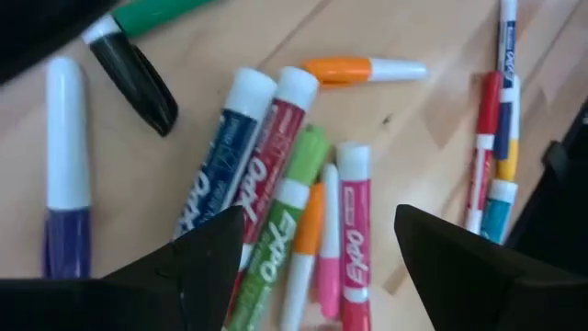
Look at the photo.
Input: depth check: the surface at (97, 76) beyond the surface at (174, 210)?
Output: No.
Input: Find the real distance, not the image one, between the surface at (174, 210) and the surface at (571, 104). Answer in a sentence.
Output: As the crow flies, the surface at (174, 210) to the surface at (571, 104) is 0.394 metres.
Input: Could you estimate how far the surface at (205, 291) is from the camera? Answer in a sentence.
Output: The estimated depth of the surface at (205, 291) from the camera is 0.071 metres.
Input: Is distance camera to the surface at (438, 271) smaller than 0.17 metres?
Output: Yes.
